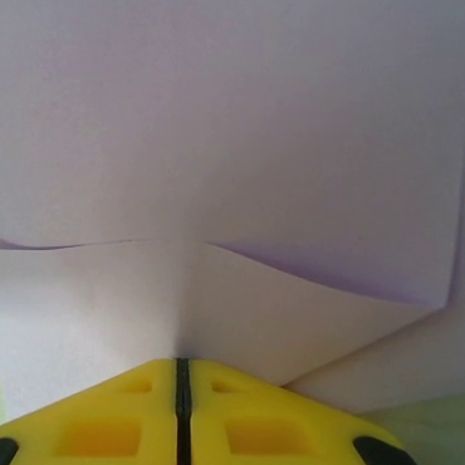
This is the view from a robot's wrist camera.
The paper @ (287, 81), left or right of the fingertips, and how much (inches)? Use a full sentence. The lateral shift required before the jaws line up with the paper @ (287, 81) is 0.5 in right.
